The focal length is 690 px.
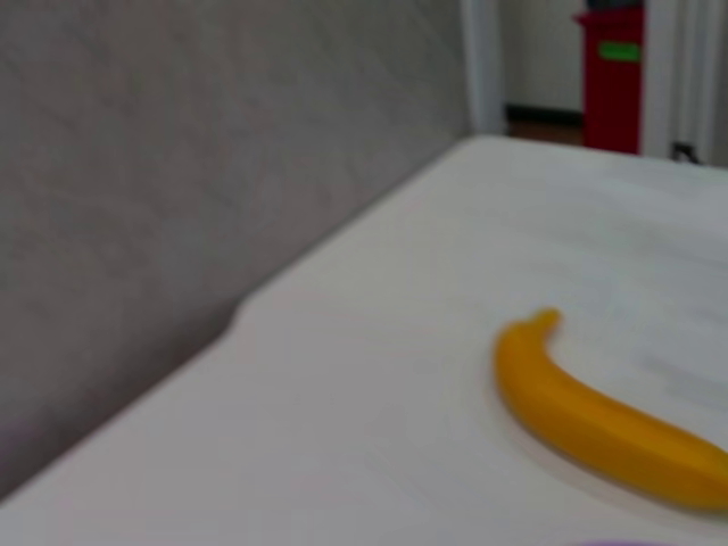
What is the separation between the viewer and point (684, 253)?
0.594m

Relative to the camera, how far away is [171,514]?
432mm

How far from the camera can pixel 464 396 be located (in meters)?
0.486

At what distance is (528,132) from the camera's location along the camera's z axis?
8.423 feet

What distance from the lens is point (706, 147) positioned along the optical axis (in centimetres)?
80.3

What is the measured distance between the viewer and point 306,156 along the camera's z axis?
623 mm

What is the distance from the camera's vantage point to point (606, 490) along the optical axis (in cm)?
40.2

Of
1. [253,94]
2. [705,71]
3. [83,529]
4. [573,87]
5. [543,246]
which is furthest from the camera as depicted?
[573,87]

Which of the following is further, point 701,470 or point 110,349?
point 110,349

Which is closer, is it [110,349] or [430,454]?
[430,454]

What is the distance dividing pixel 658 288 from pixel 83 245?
436mm

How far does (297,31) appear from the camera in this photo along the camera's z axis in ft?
1.910

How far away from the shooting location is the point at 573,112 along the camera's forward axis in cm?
250.1

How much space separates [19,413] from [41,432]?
2.3 cm

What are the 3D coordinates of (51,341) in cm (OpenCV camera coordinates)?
(-20.5, 4.4, 47.0)

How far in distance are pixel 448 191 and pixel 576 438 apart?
1.301ft

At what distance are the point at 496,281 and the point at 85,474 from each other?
1.161 feet

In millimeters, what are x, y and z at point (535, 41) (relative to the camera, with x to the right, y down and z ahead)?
(643, -845, 2514)

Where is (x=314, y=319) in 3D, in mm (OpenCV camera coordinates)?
(-36, 37, 591)

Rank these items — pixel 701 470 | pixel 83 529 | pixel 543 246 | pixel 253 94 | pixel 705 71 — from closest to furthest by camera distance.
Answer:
pixel 701 470 < pixel 83 529 < pixel 253 94 < pixel 543 246 < pixel 705 71

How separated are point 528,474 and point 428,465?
6.1 cm

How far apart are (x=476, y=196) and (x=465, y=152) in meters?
0.112

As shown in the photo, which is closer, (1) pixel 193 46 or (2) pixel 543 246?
(1) pixel 193 46
